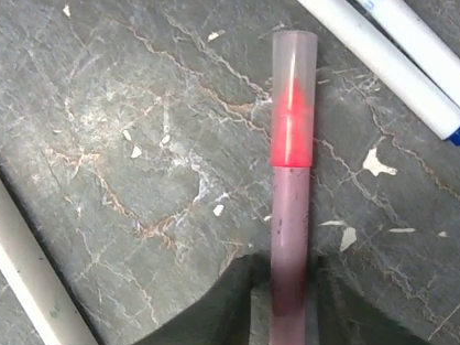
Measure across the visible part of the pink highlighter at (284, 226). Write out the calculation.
Physical size ≈ 1.1 cm
Opposite edges: (271, 226), (307, 226)
Size in the image = 307 - 271 = 36 px
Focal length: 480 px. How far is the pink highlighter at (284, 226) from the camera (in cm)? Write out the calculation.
Depth = focal length * physical size / size in the image = 480 * 1.1 / 36 = 14.7 cm
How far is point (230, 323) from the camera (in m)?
0.093
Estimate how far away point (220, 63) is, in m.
0.146
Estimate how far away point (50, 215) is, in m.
0.152
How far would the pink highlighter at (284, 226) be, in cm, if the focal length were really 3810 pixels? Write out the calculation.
Depth = focal length * physical size / size in the image = 3810 * 1.1 / 36 = 116.4 cm
